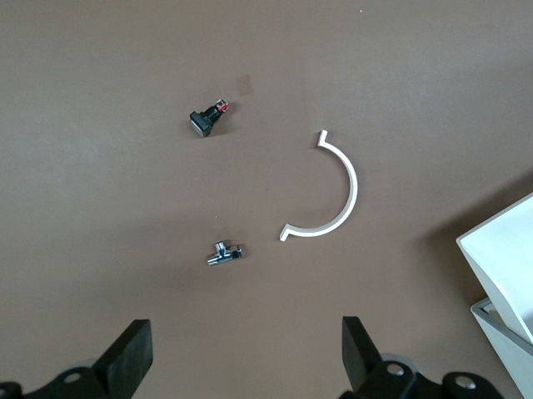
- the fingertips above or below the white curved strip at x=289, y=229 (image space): below
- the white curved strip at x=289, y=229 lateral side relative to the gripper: right
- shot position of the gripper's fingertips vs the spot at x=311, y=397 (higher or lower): higher
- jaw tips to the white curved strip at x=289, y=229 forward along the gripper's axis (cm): 37.5
